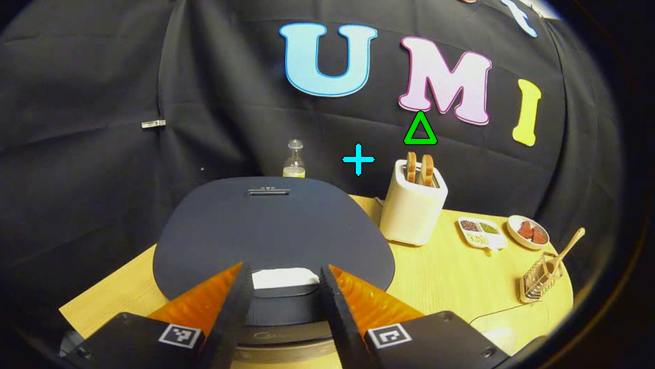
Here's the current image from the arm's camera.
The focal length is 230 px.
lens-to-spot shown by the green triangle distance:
67.5 cm.
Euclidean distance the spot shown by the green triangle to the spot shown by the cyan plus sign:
24.6 cm.
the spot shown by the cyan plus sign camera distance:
75.0 cm.
